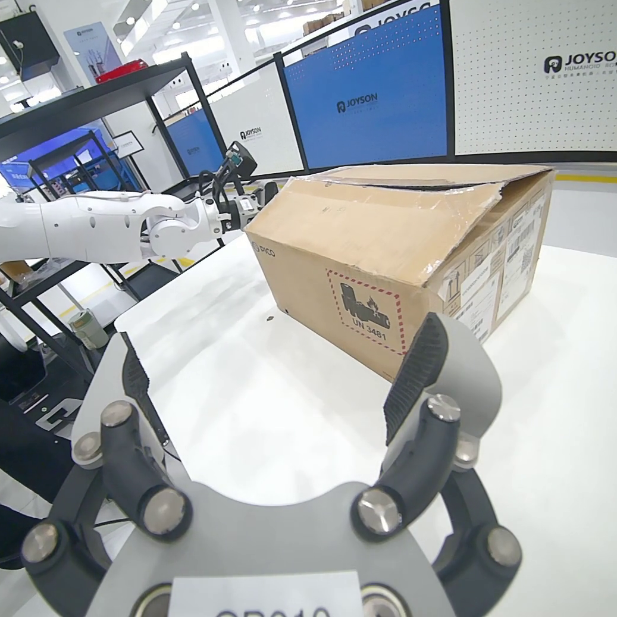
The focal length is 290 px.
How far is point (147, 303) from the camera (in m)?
0.726
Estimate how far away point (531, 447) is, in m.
0.249
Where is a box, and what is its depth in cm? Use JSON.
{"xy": [358, 251], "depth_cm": 27.4}
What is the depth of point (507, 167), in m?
0.271
